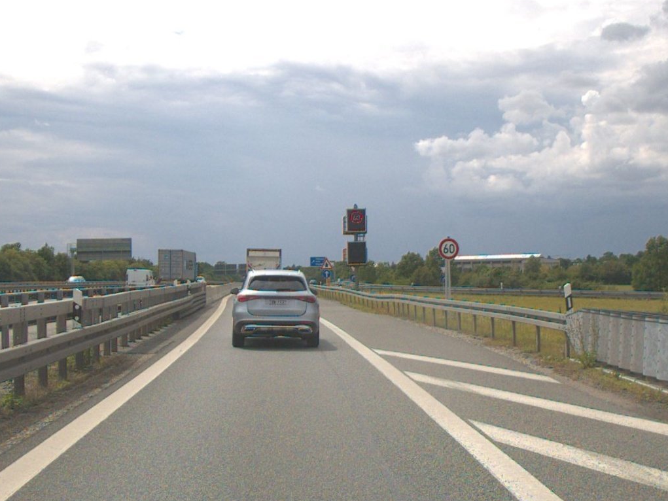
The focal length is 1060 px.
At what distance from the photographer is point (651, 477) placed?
8.26 metres

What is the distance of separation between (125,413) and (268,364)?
706 centimetres

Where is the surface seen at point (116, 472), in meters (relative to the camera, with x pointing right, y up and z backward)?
(-1.72, -1.68, -8.31)

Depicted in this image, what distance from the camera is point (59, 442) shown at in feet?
32.2

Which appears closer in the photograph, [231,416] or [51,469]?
[51,469]

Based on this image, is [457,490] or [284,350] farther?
[284,350]

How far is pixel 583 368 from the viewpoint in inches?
702

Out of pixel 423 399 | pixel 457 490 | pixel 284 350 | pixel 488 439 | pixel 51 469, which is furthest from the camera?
pixel 284 350

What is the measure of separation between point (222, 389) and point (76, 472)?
6333mm

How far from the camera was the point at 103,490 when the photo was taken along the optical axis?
7.60 metres

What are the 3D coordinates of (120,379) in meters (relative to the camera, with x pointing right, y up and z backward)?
(-3.33, -1.92, -16.35)

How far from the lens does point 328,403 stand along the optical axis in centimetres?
1295

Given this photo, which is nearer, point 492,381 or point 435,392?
point 435,392

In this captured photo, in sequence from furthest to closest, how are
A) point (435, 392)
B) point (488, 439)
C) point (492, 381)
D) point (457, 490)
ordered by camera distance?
point (492, 381), point (435, 392), point (488, 439), point (457, 490)

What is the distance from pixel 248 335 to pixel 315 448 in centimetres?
1206

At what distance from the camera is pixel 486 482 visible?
7.98 m

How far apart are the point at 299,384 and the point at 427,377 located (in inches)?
88.1

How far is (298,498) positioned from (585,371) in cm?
1101

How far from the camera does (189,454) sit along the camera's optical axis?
915 cm

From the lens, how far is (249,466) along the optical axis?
8496 millimetres

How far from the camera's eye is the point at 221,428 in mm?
10812

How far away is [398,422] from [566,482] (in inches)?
135

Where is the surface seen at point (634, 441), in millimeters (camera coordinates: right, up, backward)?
(2868, -1740, -10094)
